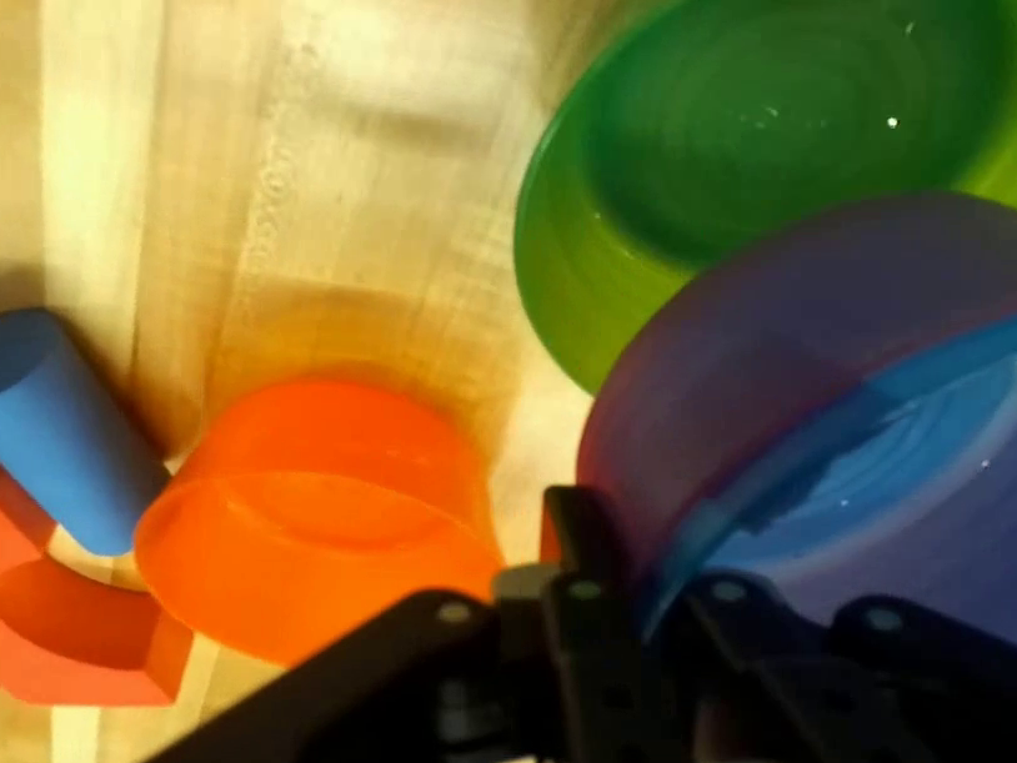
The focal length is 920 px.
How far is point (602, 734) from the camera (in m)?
0.089
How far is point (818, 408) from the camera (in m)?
0.110
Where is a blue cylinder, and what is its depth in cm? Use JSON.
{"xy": [21, 391], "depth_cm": 25.4}
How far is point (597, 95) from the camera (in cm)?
20.4
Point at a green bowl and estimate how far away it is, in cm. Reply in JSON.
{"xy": [766, 110], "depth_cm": 20.8}
